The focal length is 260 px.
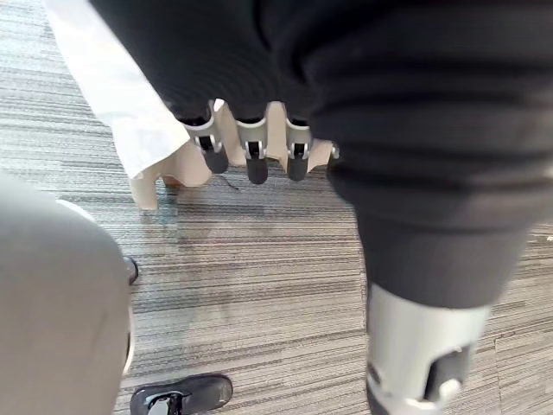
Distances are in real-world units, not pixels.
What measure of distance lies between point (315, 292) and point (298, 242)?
12.1 cm

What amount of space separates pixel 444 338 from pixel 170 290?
0.523 m

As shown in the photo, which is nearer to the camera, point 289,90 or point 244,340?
point 289,90

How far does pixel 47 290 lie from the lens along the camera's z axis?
157mm

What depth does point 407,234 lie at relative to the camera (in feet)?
0.169

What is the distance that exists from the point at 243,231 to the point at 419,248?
0.525 meters

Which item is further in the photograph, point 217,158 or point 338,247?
point 338,247

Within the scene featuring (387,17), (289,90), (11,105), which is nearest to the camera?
(387,17)

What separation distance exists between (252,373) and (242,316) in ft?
0.373

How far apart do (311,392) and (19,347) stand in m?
0.565

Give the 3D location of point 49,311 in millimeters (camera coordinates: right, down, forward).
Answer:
(-141, 58, 157)

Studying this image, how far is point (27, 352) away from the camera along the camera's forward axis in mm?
141

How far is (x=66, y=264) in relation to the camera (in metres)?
0.176

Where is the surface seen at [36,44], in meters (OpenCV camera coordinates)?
(-0.469, -0.326, 0.486)

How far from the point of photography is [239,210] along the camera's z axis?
0.567 m

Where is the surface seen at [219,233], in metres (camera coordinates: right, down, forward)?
(-0.135, 0.038, 0.545)

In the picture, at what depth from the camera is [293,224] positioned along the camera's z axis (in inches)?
23.79

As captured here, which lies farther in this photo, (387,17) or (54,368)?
(54,368)

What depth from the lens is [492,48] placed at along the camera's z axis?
3.8 cm

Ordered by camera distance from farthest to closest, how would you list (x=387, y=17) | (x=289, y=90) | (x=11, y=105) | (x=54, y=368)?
1. (x=11, y=105)
2. (x=54, y=368)
3. (x=289, y=90)
4. (x=387, y=17)

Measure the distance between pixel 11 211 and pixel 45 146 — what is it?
0.430 m

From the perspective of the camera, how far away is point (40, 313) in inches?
5.93

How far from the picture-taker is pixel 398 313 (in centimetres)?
5.9
